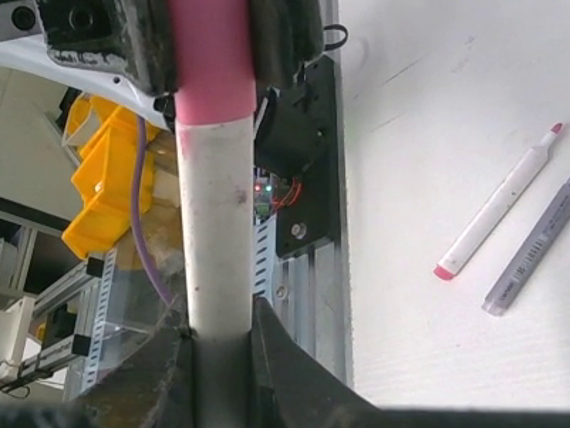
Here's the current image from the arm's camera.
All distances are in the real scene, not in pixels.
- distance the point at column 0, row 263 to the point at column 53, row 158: 59.3 centimeters
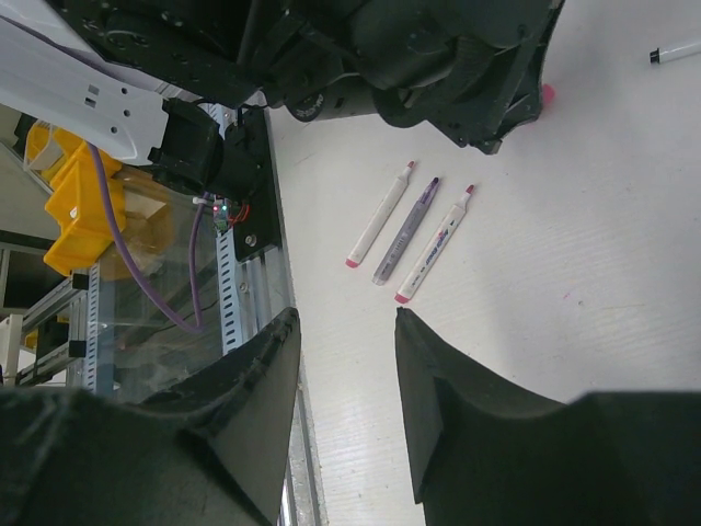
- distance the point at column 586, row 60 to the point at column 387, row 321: 25.1 centimeters
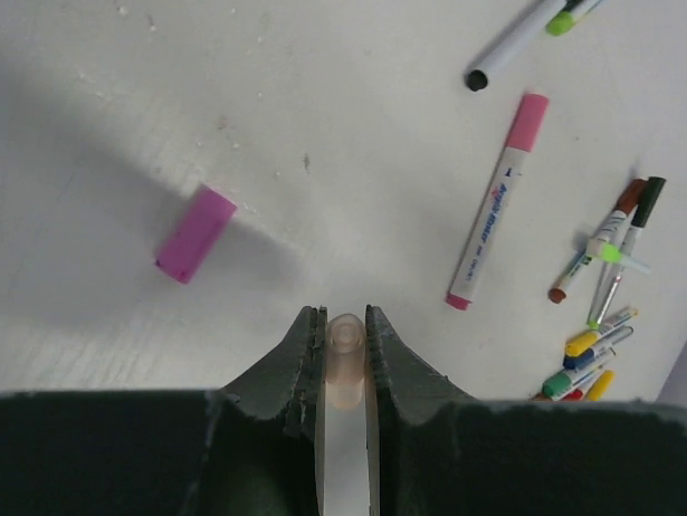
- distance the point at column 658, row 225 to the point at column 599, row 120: 21.7 centimeters
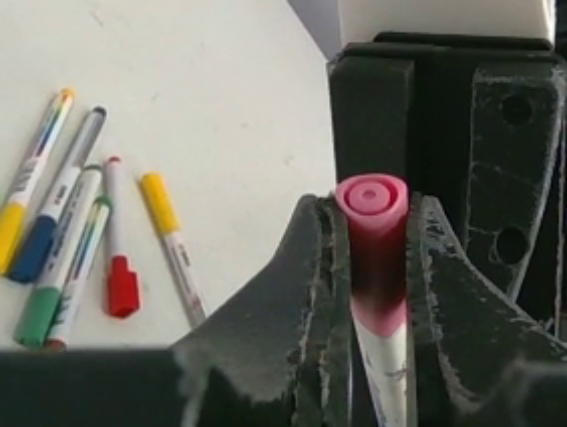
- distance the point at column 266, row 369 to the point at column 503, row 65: 13.8 centimeters
